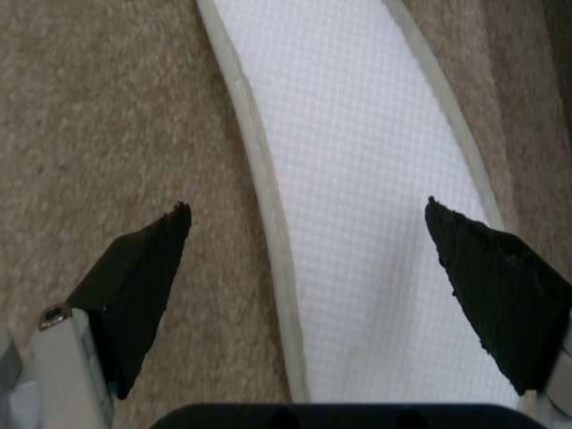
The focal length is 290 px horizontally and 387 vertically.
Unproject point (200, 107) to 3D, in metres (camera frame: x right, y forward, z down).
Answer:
(-0.042, 0.142, -0.039)

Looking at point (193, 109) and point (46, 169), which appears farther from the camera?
point (193, 109)

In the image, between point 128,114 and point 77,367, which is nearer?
point 77,367

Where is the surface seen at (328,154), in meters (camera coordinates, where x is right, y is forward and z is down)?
(0.020, 0.139, -0.021)

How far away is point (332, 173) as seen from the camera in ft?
0.456

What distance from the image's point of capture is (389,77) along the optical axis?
145 millimetres

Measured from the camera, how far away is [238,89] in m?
0.132

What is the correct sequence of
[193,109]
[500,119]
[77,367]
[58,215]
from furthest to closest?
[500,119] → [193,109] → [58,215] → [77,367]

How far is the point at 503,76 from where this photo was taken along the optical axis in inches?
10.49

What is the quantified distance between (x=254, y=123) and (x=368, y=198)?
0.197 feet

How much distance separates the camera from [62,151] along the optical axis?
115 mm

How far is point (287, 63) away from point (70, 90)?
0.305ft

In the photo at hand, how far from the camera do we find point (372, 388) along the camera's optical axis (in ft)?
0.458

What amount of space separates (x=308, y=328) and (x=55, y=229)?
107mm

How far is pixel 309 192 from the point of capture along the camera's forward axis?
138mm

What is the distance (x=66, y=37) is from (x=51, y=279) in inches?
2.93

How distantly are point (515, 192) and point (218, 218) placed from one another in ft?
0.825

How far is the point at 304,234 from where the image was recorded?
0.136m

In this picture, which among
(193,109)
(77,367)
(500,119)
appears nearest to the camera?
(77,367)

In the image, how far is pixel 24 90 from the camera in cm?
11.2

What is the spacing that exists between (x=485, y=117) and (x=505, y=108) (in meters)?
0.033

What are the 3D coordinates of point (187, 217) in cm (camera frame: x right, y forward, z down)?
(-3.8, 11.2, 0.1)

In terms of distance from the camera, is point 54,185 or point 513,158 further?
point 513,158
